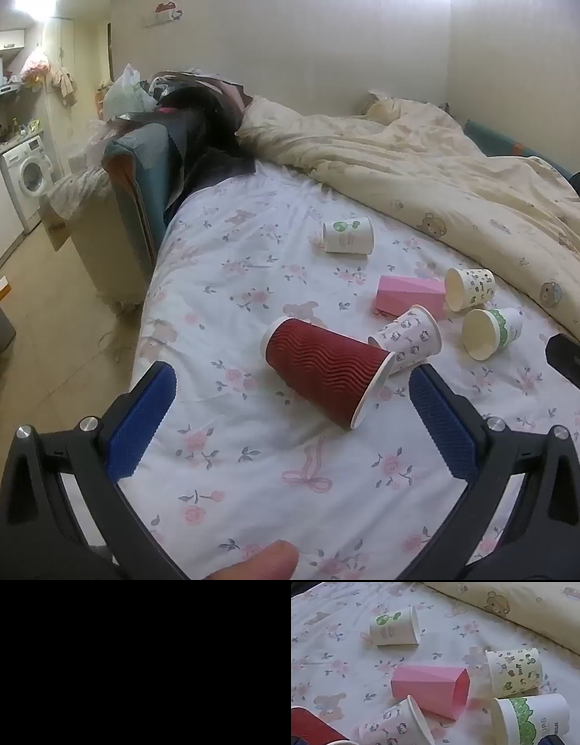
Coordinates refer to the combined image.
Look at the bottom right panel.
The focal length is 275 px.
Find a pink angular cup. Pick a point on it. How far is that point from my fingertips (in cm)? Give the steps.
Where the fingertips would meet: at (425, 734), depth ≈ 12.9 cm
Pink angular cup: at (430, 689), depth ≈ 33.8 cm
Forward = object depth - fingertip depth = 33.8 - 12.9 = 20.9 cm
Right of the fingertips ≈ 0.7 cm
Down from the fingertips ≈ 0.0 cm
Total distance = sqrt(forward^2 + right^2 + down^2) = sqrt(20.9^2 + 0.7^2 + 0.0^2) = 20.9 cm
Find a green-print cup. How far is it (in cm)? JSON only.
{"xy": [515, 670], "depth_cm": 32.9}
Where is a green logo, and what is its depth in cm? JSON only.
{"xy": [383, 620], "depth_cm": 46.9}
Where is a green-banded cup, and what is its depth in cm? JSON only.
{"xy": [528, 722], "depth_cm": 26.5}
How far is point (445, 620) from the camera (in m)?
0.537
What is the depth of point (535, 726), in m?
0.264
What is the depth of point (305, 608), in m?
0.630
